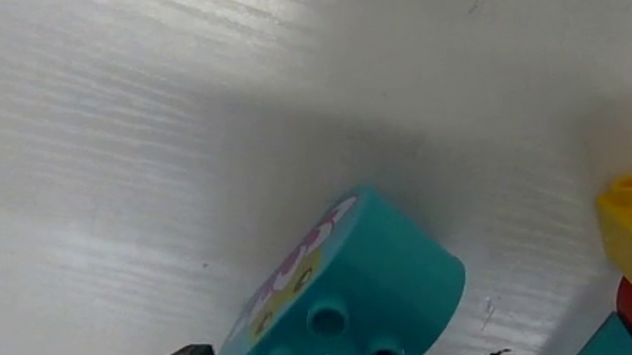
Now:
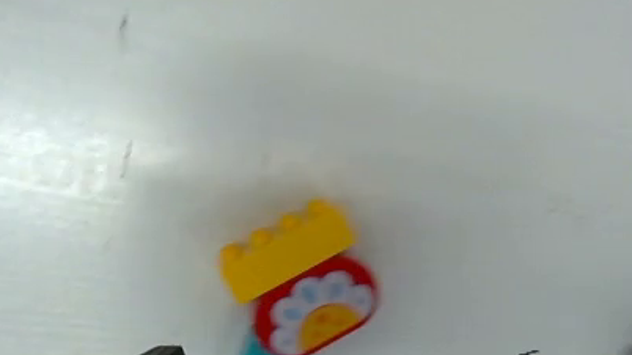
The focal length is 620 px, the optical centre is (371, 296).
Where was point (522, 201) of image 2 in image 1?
out of view
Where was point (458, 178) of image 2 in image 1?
out of view
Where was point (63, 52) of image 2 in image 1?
out of view
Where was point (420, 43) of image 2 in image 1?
out of view
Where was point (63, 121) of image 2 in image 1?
out of view
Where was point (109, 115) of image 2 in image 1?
out of view
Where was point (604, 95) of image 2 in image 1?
out of view
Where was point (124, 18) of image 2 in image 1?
out of view
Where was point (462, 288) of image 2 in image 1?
out of view
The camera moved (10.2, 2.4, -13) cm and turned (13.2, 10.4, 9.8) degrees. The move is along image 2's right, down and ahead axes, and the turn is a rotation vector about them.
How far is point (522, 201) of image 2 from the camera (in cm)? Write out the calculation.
In image 1: out of view, so can't triangulate
Depth by eye: about 33.9 cm
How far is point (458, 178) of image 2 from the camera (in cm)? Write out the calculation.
In image 1: out of view, so can't triangulate
Depth by eye: about 32.7 cm
